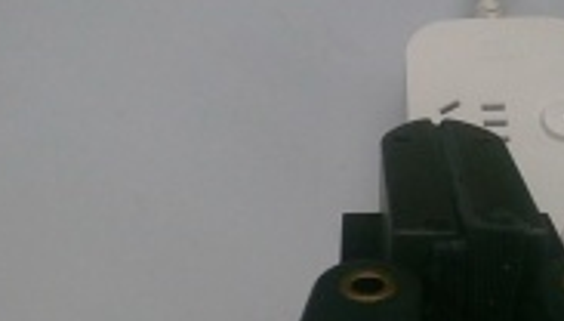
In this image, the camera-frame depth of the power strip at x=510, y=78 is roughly 0.218 metres.
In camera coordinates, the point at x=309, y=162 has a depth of 0.249 metres.
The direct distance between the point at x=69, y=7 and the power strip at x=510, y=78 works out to 0.198 metres.
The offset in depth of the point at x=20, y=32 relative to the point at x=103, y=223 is 0.057 metres.
